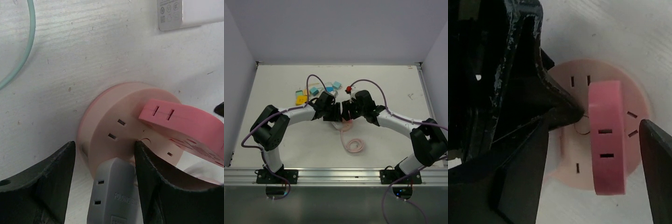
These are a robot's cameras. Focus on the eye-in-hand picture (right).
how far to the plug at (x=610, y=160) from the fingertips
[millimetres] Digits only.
21
